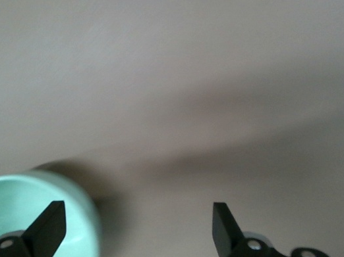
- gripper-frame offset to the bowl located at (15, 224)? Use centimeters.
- Left 13.9 cm, down 6.6 cm and forward 9.7 cm.
